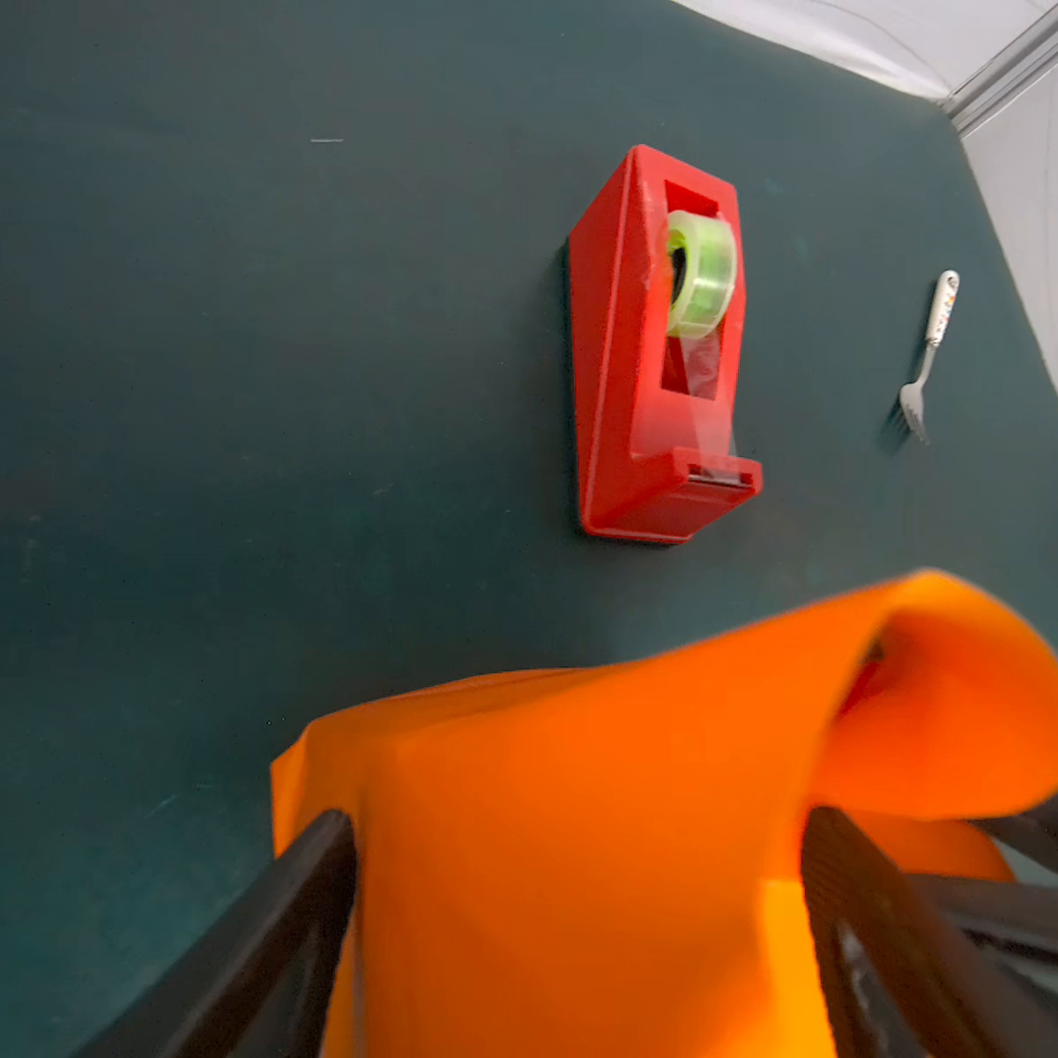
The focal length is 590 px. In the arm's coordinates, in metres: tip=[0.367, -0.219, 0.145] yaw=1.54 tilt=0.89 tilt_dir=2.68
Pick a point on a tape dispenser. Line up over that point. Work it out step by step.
Tape dispenser: pixel (657, 367)
Going straight down, the gripper lands at: (390, 785)
Gap right in the image ≈ 0.081 m
Gap up in the image ≈ 0.149 m
Image right, in the arm's axes = (cos(yaw), sin(yaw)) = (cos(1.54), sin(1.54)) = (0.031, 1.000)
Image up, in the arm's axes = (-sin(yaw), cos(yaw)) = (-1.000, 0.031)
Move = gap right × image right + gap up × image up = 0.081 × (0.031, 1.000) + 0.149 × (-1.000, 0.031) = (-0.146, 0.086) m
Target = tip + move = (0.367, -0.219) + (-0.146, 0.086) = (0.221, -0.133) m
Length of the move = √((-0.146)² + 0.086²) = 0.169 m
Already lined up (within 0.02 m)? 0.169 ≥ 0.02, so no
